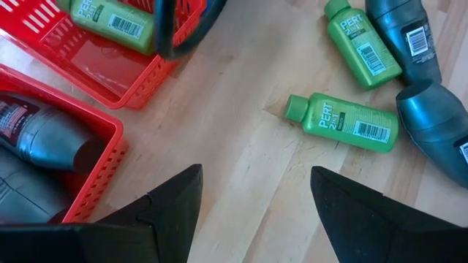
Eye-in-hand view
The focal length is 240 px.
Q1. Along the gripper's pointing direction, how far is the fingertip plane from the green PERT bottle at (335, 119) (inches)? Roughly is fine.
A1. 4 inches

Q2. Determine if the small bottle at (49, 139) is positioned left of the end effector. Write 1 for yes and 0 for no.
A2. 1

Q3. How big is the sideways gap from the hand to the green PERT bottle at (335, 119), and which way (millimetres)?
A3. right 77 millimetres

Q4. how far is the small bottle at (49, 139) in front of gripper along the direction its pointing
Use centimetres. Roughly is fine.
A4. 6 centimetres

